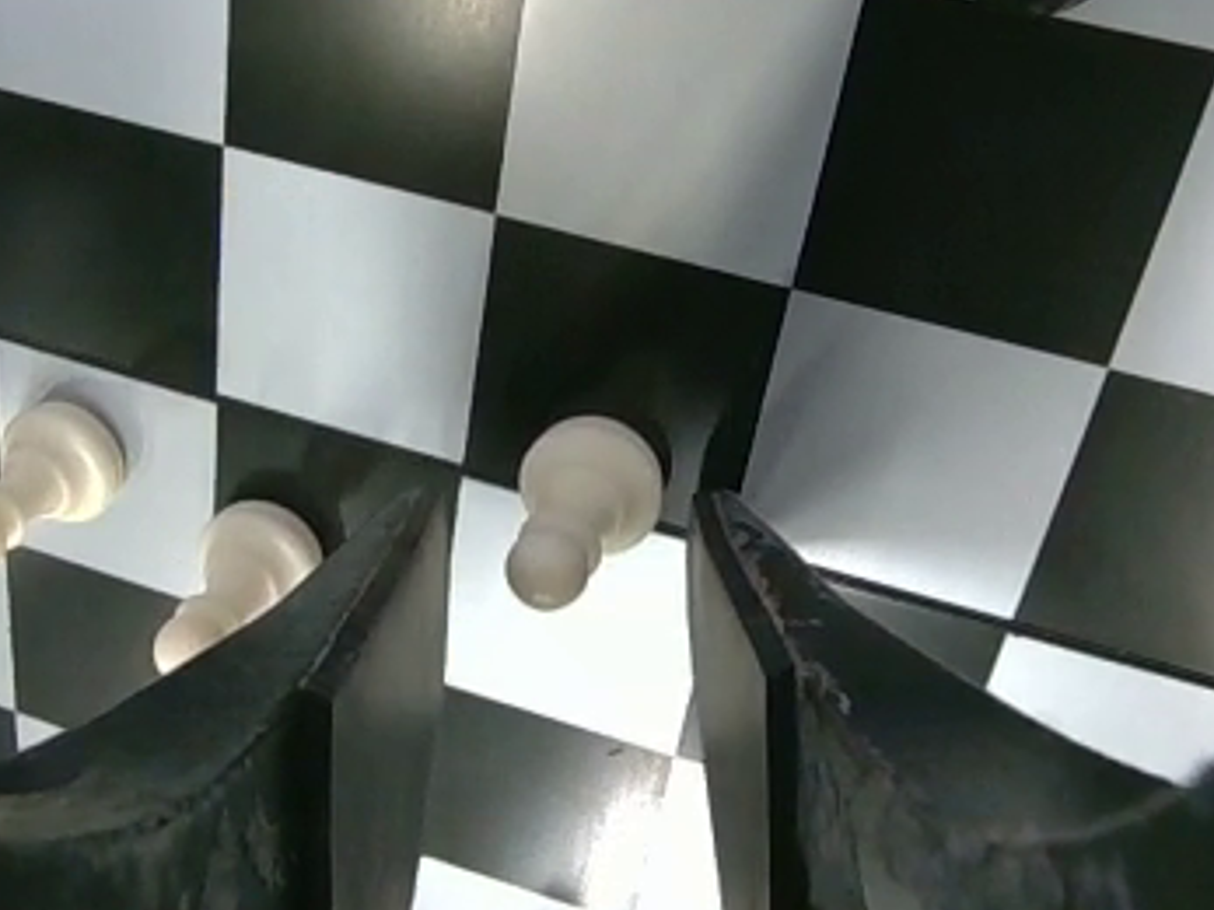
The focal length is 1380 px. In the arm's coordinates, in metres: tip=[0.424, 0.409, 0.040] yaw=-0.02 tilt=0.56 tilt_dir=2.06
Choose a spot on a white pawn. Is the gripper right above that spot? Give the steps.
White pawn: pixel (579, 491)
Where the gripper would land: (557, 532)
Error right in the picture ≈ 0.003 m
Error up in the picture ≈ 0.006 m
Picture right, in the arm's axes = (cos(yaw), sin(yaw)) = (cos(-0.02), sin(-0.02)) = (1.000, -0.020)
Picture up, in the arm's axes = (-sin(yaw), cos(yaw)) = (0.020, 1.000)
Move = error right · picture right + error up · picture up = 0.003 · (1.000, -0.020) + 0.006 · (0.020, 1.000) = (0.003, 0.006) m
Target = tip + move = (0.424, 0.409) + (0.003, 0.006) = (0.427, 0.415) m
Distance to move = √(0.003² + 0.006²) = 0.007 m
Lined up (within 0.02 m)? 0.007 < 0.02, so yes
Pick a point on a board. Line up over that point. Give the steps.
Board: pixel (351, 306)
Where the gripper would land: (557, 532)
Error right in the picture ≈ -0.026 m
Error up in the picture ≈ 0.020 m
Picture right, in the arm's axes = (cos(yaw), sin(yaw)) = (cos(-0.02), sin(-0.02)) = (1.000, -0.020)
Picture up, in the arm's axes = (-sin(yaw), cos(yaw)) = (0.020, 1.000)
Move = error right · picture right + error up · picture up = -0.026 · (1.000, -0.020) + 0.020 · (0.020, 1.000) = (-0.026, 0.021) m
Target = tip + move = (0.424, 0.409) + (-0.026, 0.021) = (0.398, 0.430) m
Distance to move = √((-0.026)² + 0.021²) = 0.033 m
Already lined up (within 0.02 m)? 0.033 ≥ 0.02, so no
